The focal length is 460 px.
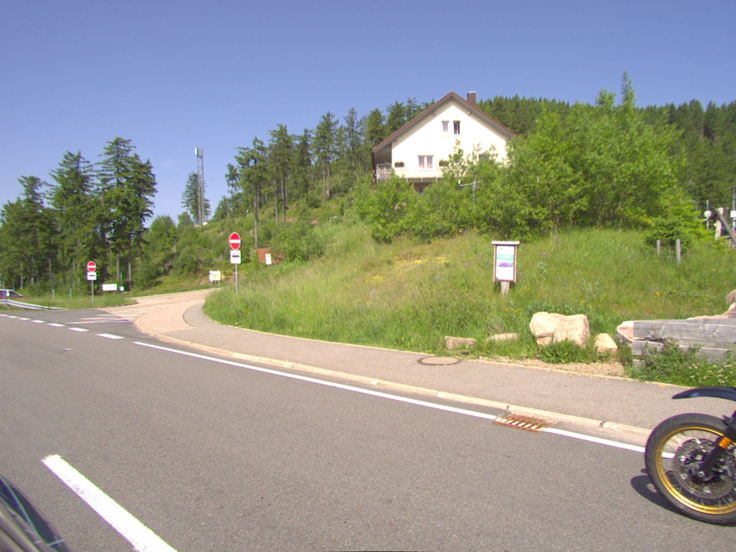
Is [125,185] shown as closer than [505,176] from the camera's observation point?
No

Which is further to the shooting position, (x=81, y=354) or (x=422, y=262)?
(x=422, y=262)

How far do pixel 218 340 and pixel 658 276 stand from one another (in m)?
10.4

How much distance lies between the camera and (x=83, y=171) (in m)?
72.8

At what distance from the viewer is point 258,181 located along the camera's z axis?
75188mm

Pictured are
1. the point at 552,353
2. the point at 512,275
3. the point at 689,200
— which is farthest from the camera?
the point at 689,200

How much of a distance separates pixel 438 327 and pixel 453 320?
1.19 feet

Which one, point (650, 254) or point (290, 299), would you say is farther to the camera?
point (290, 299)

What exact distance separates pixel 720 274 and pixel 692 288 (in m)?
1.21

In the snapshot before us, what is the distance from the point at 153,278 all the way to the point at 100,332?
53212 mm

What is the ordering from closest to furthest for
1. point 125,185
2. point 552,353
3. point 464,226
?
point 552,353
point 464,226
point 125,185

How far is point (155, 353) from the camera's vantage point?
10211 mm

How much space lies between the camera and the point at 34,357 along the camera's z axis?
988cm

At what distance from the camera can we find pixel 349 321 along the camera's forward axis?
36.3ft

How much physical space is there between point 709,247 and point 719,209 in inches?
334

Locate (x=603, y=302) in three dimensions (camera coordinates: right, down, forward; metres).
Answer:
(4.84, 0.54, 9.31)

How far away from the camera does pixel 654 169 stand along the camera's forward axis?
14413 millimetres

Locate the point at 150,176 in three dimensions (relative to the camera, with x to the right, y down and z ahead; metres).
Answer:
(-36.50, -16.23, 78.14)

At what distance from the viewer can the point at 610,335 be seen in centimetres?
772

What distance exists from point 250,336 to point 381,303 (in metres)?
3.64

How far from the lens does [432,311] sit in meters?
9.41

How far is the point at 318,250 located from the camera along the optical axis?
26.7 m

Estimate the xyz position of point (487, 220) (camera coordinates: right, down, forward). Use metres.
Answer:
(5.43, -2.45, 20.58)
